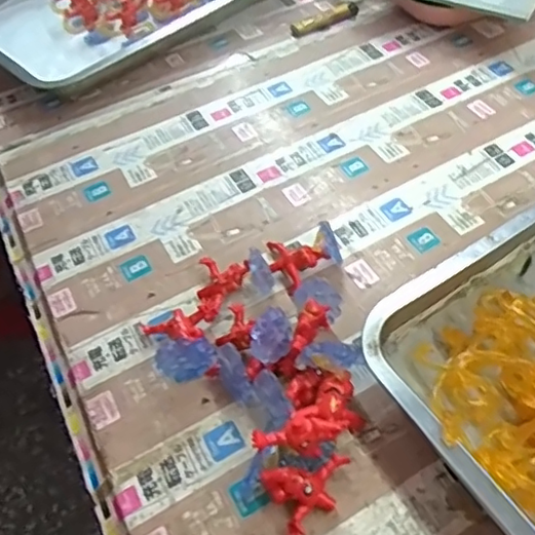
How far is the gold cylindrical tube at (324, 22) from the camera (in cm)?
70.6
